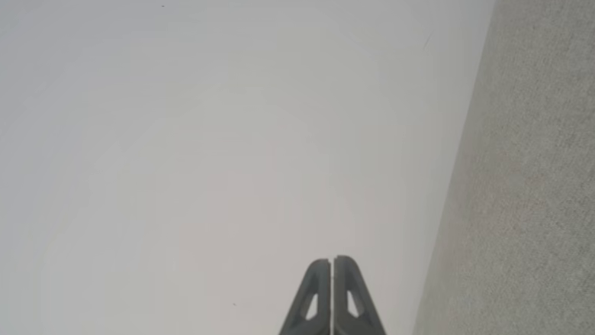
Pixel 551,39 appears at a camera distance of 22.6 cm.
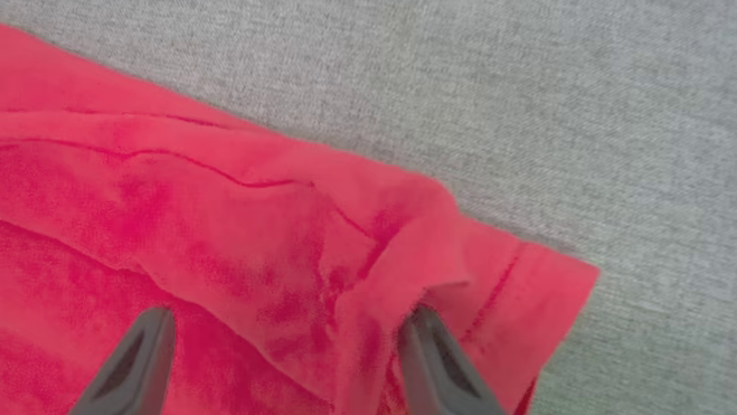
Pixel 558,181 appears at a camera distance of 16.2 cm.
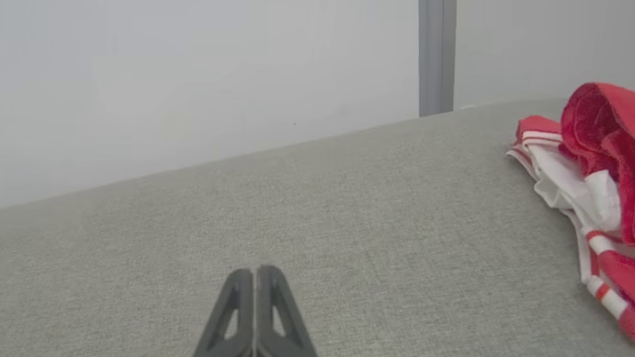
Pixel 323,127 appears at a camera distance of 62.3 cm.
